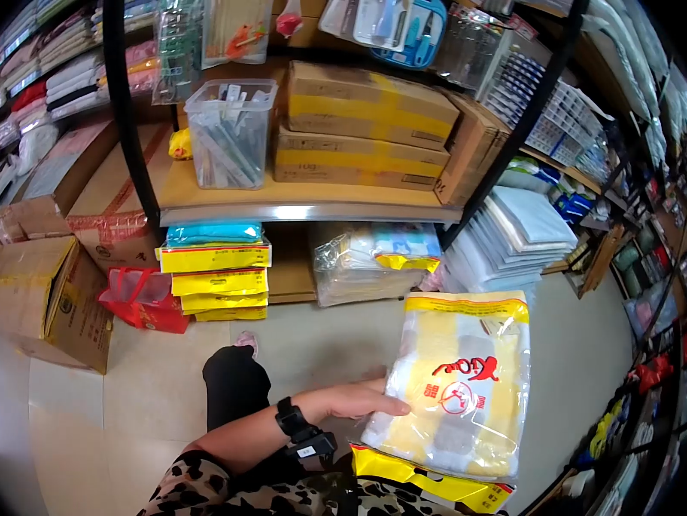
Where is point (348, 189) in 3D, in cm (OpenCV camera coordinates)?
(1.4, -18.7, 70.9)

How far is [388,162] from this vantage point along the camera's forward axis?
660 millimetres

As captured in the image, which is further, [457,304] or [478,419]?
[457,304]

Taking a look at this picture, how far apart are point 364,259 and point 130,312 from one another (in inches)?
29.95

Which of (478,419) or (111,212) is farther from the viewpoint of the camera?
(111,212)

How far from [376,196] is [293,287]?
19.49 inches

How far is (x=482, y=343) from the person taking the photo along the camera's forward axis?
1.137 feet

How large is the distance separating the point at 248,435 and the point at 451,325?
34.0 cm

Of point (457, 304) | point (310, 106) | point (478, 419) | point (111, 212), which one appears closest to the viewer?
point (478, 419)

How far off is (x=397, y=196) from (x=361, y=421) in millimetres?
625

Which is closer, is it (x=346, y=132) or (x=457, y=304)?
(x=457, y=304)

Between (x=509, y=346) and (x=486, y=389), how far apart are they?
102 mm

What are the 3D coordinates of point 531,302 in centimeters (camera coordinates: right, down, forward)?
(86.1, 19.3, 96.7)

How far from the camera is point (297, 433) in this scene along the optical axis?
0.957 feet

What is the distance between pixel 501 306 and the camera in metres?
0.405

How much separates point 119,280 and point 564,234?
1.528 metres

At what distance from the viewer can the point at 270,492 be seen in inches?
8.46

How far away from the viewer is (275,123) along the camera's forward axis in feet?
2.017

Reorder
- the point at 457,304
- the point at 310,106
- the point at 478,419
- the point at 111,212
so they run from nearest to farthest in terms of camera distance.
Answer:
the point at 478,419
the point at 457,304
the point at 310,106
the point at 111,212

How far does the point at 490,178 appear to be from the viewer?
2.190 feet

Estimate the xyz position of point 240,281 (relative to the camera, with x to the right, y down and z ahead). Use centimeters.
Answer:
(-28.3, 6.5, 69.1)

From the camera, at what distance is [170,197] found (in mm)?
588

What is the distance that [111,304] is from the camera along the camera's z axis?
1.914 feet
